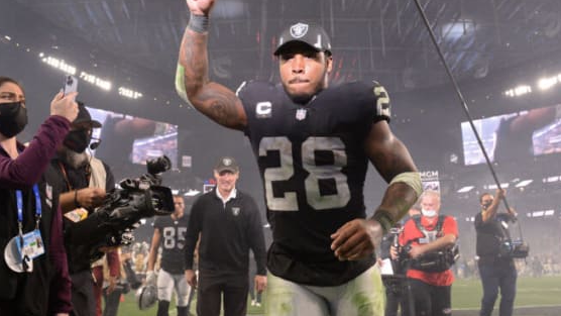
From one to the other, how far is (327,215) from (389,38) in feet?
77.6

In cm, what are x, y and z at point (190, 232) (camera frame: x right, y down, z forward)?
(-114, 94, 595)

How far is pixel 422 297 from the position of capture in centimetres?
665

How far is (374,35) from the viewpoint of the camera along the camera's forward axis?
2415 cm

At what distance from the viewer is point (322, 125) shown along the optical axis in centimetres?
237

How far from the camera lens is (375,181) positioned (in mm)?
35768

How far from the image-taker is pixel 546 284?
21.6 m

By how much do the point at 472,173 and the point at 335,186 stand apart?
35513 mm

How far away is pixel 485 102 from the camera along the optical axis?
29295 millimetres

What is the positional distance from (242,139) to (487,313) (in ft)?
82.8

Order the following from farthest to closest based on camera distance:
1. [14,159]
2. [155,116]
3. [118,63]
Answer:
[155,116] → [118,63] → [14,159]

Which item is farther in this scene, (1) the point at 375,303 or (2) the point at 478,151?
(2) the point at 478,151

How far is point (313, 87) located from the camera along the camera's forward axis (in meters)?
2.48

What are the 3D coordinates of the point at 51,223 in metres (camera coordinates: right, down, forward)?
(-1.22, 0.35, 2.50)

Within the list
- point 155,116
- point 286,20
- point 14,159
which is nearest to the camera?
point 14,159

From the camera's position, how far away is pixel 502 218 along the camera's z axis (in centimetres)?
878

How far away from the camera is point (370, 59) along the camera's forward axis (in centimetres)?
2635

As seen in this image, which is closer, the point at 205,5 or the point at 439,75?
the point at 205,5

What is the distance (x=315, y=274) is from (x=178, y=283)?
18.7ft

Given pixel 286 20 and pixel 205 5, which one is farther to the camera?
pixel 286 20

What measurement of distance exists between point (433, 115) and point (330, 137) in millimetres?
30166

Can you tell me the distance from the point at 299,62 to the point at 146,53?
26201mm

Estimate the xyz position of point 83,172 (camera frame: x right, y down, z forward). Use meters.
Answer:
(-1.70, 0.12, 4.03)
